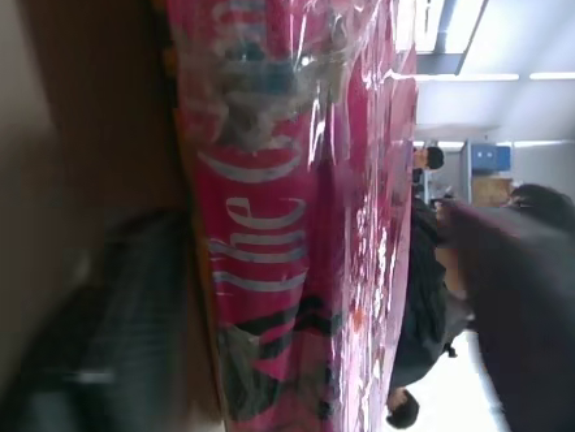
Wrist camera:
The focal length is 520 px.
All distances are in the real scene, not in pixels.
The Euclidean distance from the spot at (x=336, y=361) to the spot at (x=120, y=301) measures 49 millimetres.
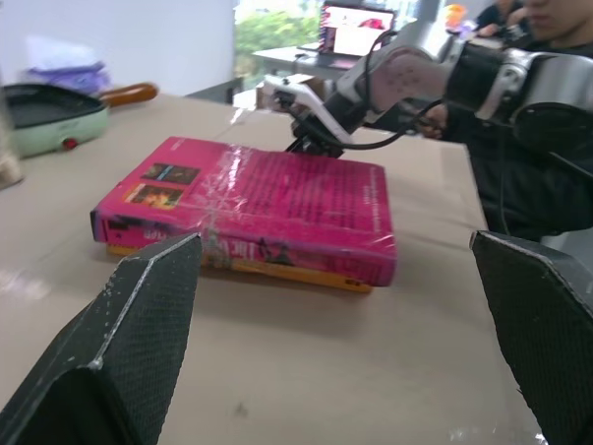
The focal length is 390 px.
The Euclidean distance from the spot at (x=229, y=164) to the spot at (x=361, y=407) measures 257 millimetres.
